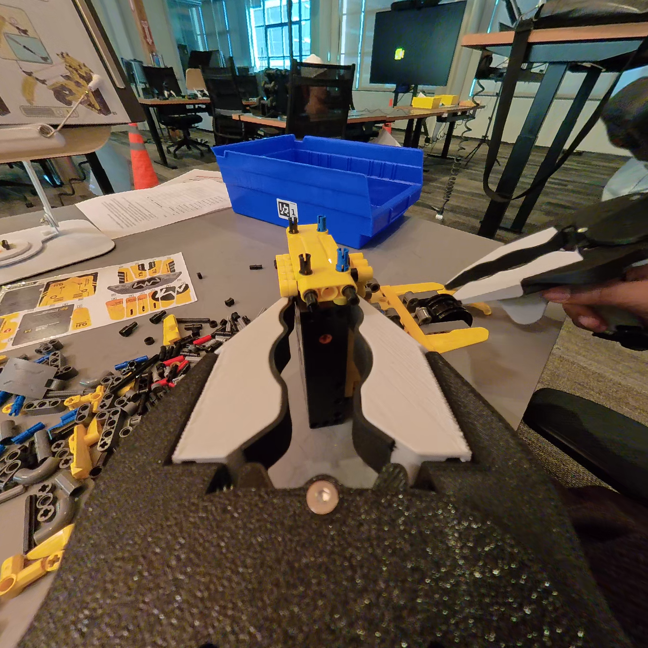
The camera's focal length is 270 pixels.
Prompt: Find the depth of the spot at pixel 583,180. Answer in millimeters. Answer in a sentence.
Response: Along the camera's viewing axis, the spot at pixel 583,180 is 3549 mm out.

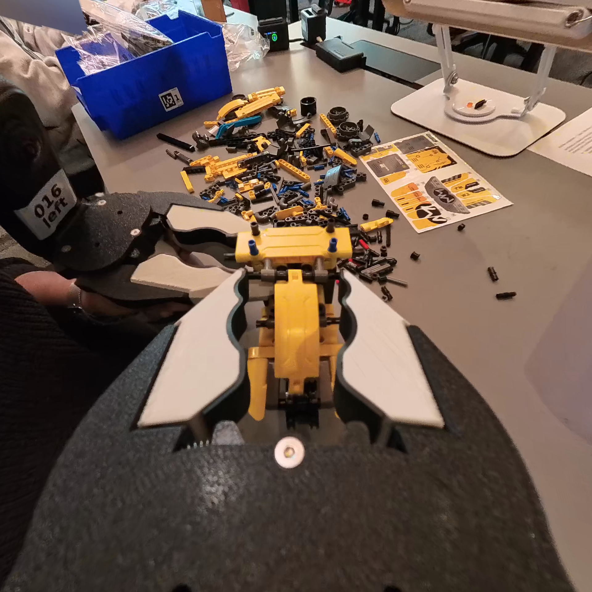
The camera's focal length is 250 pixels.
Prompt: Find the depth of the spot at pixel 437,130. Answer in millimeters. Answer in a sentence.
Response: Along the camera's viewing axis, the spot at pixel 437,130 is 400 mm out.

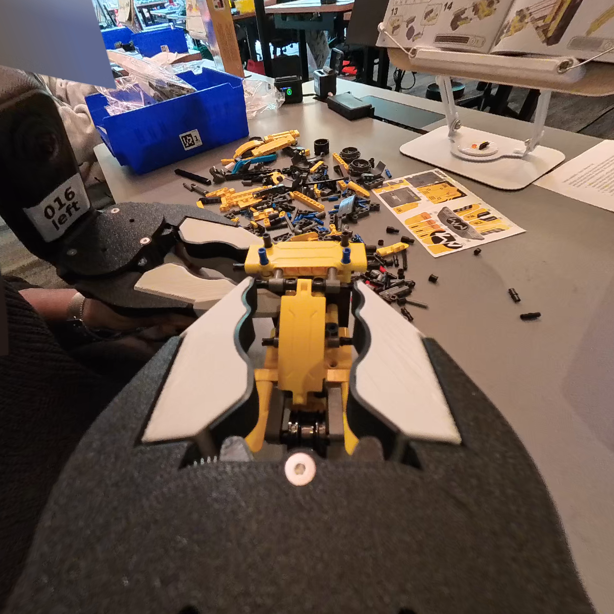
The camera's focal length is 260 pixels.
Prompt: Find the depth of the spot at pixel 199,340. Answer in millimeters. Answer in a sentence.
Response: Along the camera's viewing axis, the spot at pixel 199,340 is 91 mm out.

